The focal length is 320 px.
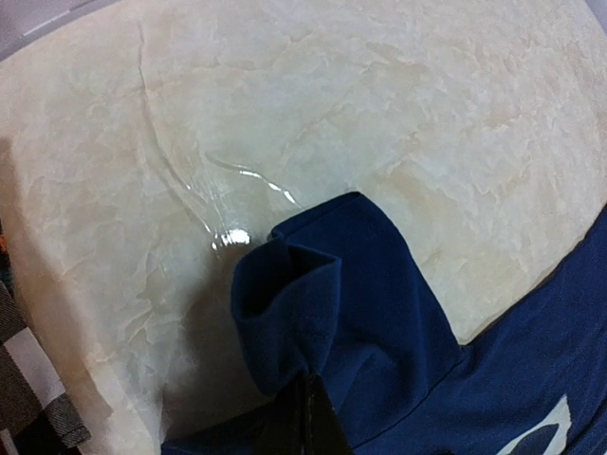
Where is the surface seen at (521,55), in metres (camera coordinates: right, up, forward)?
(0.216, 0.164, 0.237)

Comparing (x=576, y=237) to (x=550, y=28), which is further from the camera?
(x=550, y=28)

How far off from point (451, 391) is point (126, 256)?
0.713ft

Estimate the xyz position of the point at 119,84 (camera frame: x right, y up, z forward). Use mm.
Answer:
(-112, 85, 166)

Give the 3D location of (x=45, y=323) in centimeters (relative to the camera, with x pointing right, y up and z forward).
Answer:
(-15.0, -6.0, 14.2)

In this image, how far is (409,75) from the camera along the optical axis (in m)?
0.203

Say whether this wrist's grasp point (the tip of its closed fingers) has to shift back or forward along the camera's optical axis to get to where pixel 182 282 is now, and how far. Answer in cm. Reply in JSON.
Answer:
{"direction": "forward", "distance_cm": 6.9}

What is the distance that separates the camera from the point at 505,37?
235 mm

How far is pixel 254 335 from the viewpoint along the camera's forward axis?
0.098 m

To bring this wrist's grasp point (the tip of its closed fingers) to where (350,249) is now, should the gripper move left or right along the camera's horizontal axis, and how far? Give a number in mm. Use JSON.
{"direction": "right", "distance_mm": 27}

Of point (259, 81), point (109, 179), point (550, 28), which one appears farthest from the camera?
point (550, 28)

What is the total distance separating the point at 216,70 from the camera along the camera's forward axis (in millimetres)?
178

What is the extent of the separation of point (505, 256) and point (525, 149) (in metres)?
0.095

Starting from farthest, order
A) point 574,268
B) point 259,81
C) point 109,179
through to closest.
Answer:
point 574,268 → point 259,81 → point 109,179

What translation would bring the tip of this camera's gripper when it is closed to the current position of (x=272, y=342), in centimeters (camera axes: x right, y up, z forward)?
(-0.9, 1.5, 0.5)

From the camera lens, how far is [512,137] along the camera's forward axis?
21.8 cm

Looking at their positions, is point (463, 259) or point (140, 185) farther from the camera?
point (463, 259)

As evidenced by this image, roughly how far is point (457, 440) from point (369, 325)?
12.1 cm

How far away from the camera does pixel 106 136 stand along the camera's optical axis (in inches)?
6.36

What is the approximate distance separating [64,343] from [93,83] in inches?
6.26

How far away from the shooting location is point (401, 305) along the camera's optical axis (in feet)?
0.572

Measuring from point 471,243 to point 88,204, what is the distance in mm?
241

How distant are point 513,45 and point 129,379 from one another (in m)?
0.411

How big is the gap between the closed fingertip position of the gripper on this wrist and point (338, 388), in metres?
0.085

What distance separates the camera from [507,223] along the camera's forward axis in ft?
0.677

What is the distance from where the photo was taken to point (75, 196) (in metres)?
0.154

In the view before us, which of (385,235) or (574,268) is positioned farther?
(574,268)
